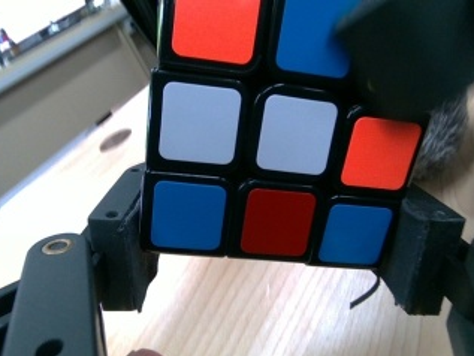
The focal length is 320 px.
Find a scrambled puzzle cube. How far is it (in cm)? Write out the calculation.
Location: (275, 180)
Opposite edges: (149, 117), (421, 139)
Size in pixels = √((421 - 149)² + (139 - 117)²) = 273 px
True size ≈ 6.2 cm
Distance = focal length · true size / size in pixels = 320 · 6.2 / 273 = 7.3 cm
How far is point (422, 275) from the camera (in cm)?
7.4
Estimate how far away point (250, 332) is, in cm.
15.9
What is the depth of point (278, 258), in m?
0.083
